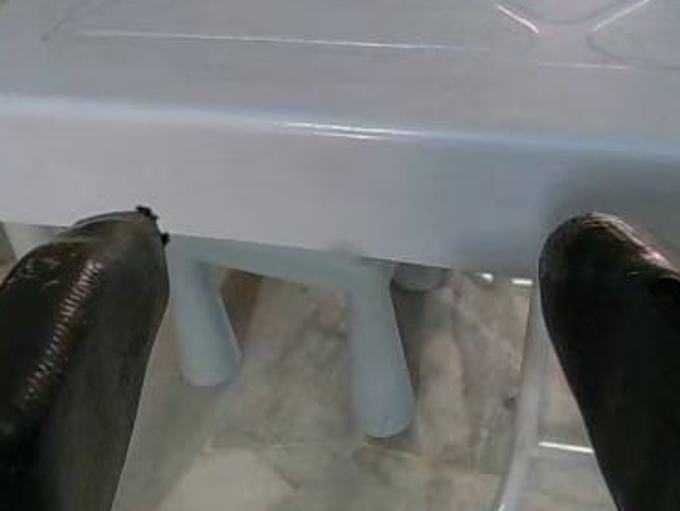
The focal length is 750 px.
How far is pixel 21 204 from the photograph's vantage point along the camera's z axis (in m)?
0.203

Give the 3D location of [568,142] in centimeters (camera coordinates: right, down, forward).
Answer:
(4.7, -2.4, 15.7)

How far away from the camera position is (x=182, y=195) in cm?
18.9

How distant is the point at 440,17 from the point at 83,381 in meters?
0.160

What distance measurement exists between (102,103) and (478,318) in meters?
0.920

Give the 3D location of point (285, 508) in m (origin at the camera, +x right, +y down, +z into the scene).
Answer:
(-0.064, 0.293, 0.894)

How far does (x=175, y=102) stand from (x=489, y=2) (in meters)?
0.092

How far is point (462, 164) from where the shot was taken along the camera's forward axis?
0.539 ft

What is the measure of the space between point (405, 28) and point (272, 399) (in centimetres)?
83.5

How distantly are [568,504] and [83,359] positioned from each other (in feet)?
2.953

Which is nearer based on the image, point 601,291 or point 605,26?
point 601,291

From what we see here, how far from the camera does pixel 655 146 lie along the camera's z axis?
0.499 feet

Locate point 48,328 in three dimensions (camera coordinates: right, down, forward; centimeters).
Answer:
(-2.6, 0.7, 6.8)

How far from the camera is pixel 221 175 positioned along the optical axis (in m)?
0.182

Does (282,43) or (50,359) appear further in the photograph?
(282,43)

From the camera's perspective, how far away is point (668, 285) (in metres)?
0.076

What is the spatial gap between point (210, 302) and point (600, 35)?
78.8 centimetres

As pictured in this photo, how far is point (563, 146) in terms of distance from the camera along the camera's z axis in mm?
157

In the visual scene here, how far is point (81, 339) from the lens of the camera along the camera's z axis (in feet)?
0.229

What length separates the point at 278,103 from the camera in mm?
173

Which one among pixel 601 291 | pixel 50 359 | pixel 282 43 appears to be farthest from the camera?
pixel 282 43

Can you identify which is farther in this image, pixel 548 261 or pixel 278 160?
pixel 278 160

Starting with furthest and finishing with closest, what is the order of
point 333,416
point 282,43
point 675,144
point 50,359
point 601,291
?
point 333,416 > point 282,43 > point 675,144 > point 601,291 > point 50,359
